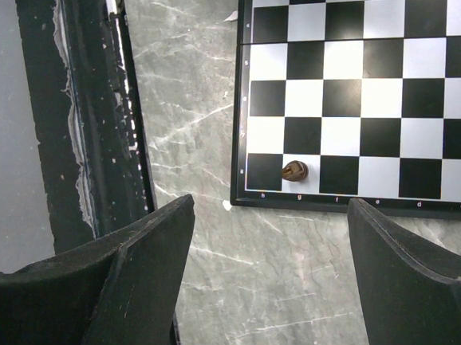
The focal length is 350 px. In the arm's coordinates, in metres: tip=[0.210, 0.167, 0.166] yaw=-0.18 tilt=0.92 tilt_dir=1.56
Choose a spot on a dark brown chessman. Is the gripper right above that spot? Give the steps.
Dark brown chessman: pixel (296, 170)
Where the gripper would land: (312, 190)
Error right in the picture: about -0.008 m
Error up in the picture: about 0.016 m
Picture right, in the arm's axes = (cos(yaw), sin(yaw)) = (cos(-0.18), sin(-0.18)) = (0.984, -0.179)
Picture up, in the arm's axes = (-sin(yaw), cos(yaw)) = (0.179, 0.984)
Move = error right * picture right + error up * picture up = -0.008 * (0.984, -0.179) + 0.016 * (0.179, 0.984) = (-0.005, 0.017) m
New position = tip + move = (0.210, 0.167) + (-0.005, 0.017) = (0.205, 0.184) m
Length of the move = sqrt((-0.005)^2 + 0.017^2) = 0.018 m
Lined up (within 0.02 m)? 0.018 < 0.02, so yes
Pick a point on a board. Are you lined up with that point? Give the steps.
Board: pixel (420, 77)
Where the gripper would land: (312, 190)
Error right in the picture: about 0.085 m
Error up in the picture: about 0.089 m
Picture right, in the arm's axes = (cos(yaw), sin(yaw)) = (cos(-0.18), sin(-0.18)) = (0.984, -0.179)
Picture up, in the arm's axes = (-sin(yaw), cos(yaw)) = (0.179, 0.984)
Move = error right * picture right + error up * picture up = 0.085 * (0.984, -0.179) + 0.089 * (0.179, 0.984) = (0.100, 0.072) m
New position = tip + move = (0.210, 0.167) + (0.100, 0.072) = (0.310, 0.239) m
Length of the move = sqrt(0.100^2 + 0.072^2) = 0.123 m
Lined up (within 0.02 m)? 0.123 >= 0.02, so no
